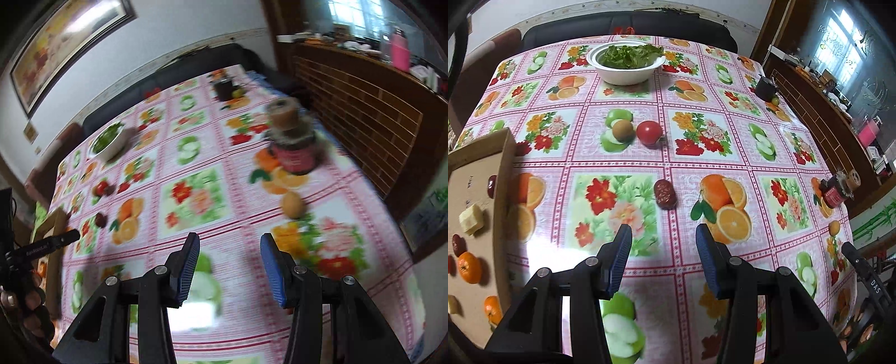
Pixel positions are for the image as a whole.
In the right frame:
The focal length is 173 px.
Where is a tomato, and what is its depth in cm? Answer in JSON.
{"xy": [649, 132], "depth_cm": 19.9}
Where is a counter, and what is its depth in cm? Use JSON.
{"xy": [728, 156], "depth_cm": 23.3}
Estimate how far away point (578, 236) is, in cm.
14.9
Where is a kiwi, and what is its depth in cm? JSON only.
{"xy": [623, 130], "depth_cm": 20.4}
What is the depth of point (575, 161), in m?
0.190
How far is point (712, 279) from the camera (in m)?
0.074
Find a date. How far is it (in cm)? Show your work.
Location: (665, 194)
Edge pixels: (661, 179), (668, 210)
Apparent span = sqrt((668 - 661)^2 + (210 - 179)^2) = 32 px
True span ≈ 3.2 cm
Distance = focal length * true span / apparent span = 173 * 3.2 / 32 = 17.3 cm
